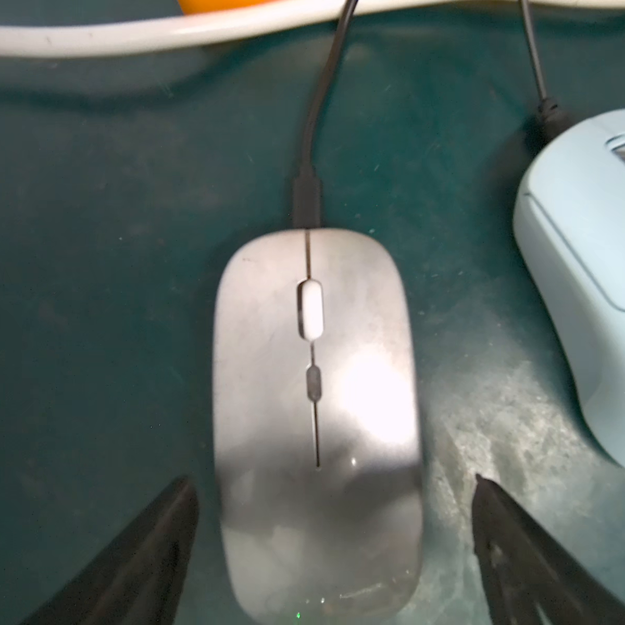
**Question:** To center the flat silver mouse at (313, 404) on the gripper's axis, what sideways and vertical motion is required?
**Answer:** 0.5cm left, 2.5cm up

**Question:** how much further forward from the gripper tips to the flat silver mouse at (313, 404)
**Answer:** around 0.8cm

